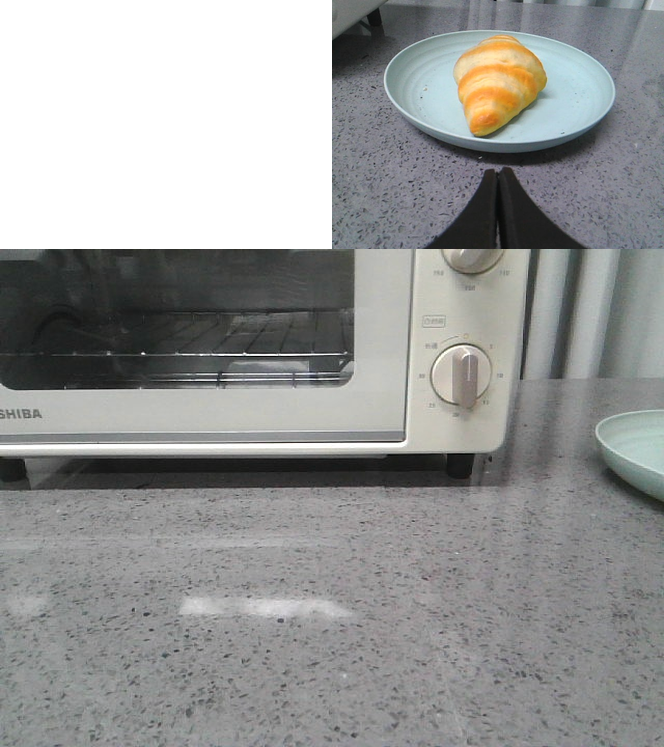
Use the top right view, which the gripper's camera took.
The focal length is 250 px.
What three-part shift, in the hand's frame, reaches the bread at 497,83? Use millimetres. Leave out the unit. Positive means right and up and forward.
-2, 28, 94

Distance from the jaw tips to the pale green plate at 576,111 along the approach axis? Use millimetres. Leave out the unit.
118

The pale green plate at 576,111 is on the left or the right of the end effector?
right

